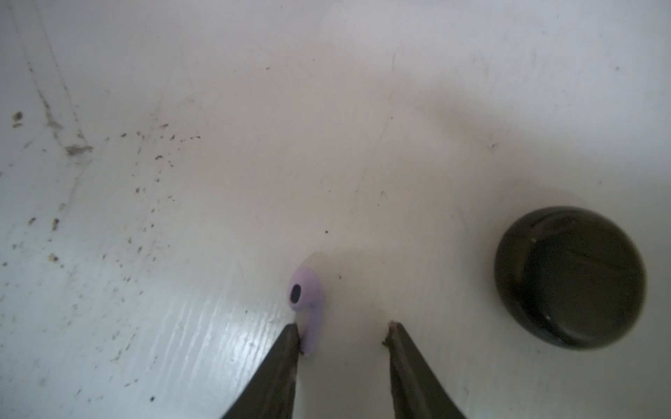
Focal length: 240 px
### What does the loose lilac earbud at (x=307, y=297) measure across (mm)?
13 millimetres

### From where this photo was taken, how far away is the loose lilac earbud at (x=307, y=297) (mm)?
98 millimetres

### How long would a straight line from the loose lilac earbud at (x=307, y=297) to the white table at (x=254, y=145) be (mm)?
66 millimetres

